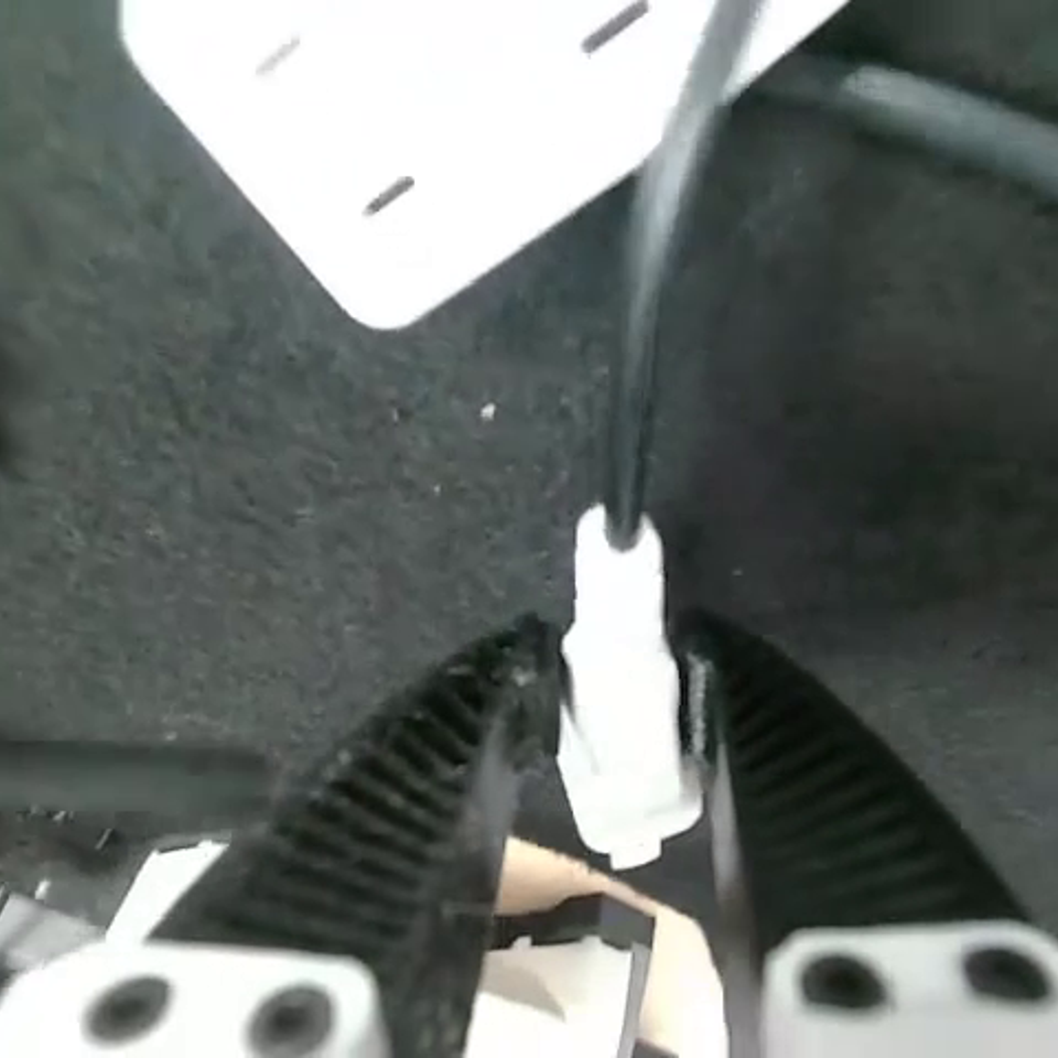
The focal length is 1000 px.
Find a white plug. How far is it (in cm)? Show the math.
Position in the image: (631, 781)
Opposite edges: (569, 695), (680, 677)
Apparent size = √((680 − 569)² + (695 − 677)²) = 112 px
True size ≈ 1.3 cm
Depth = focal length × true size ÷ apparent size = 1000 × 1.3 ÷ 112 = 11.6 cm
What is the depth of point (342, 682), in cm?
15.2
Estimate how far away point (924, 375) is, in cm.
10.6
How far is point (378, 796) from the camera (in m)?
0.096
